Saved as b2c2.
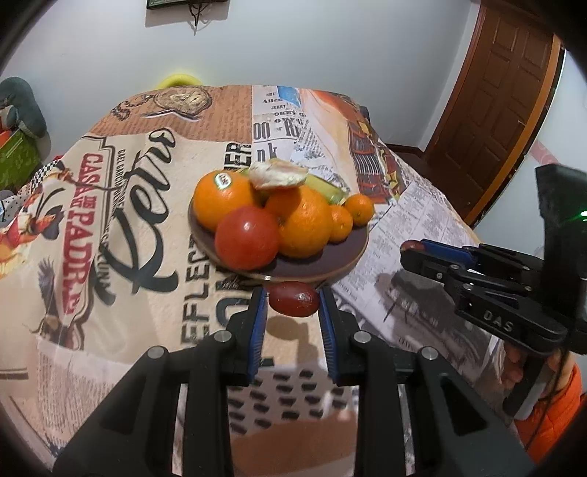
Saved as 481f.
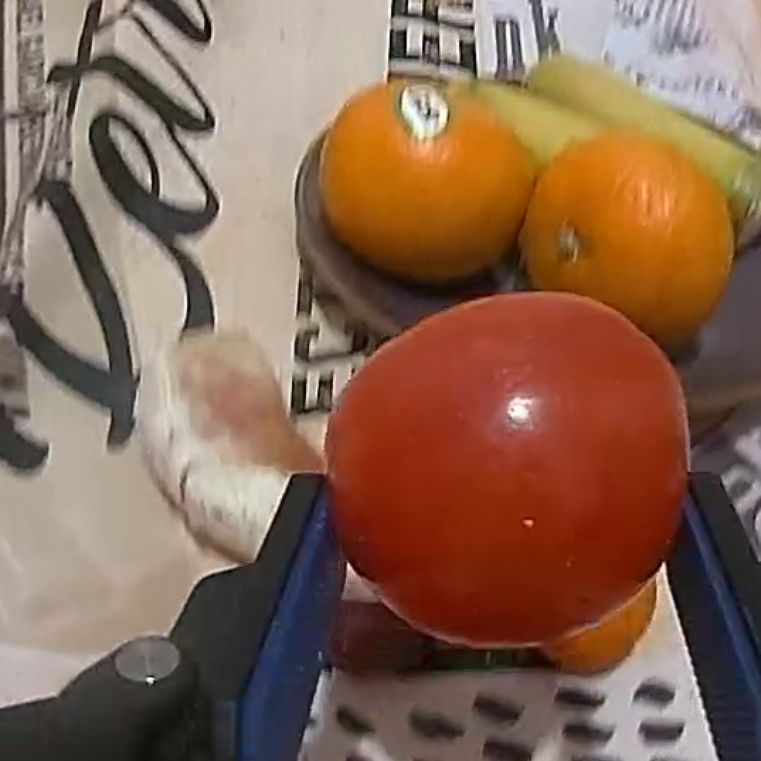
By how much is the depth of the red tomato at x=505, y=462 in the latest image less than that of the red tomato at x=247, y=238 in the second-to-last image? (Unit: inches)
2.1 inches

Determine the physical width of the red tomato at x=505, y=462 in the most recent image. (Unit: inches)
about 1.8 inches

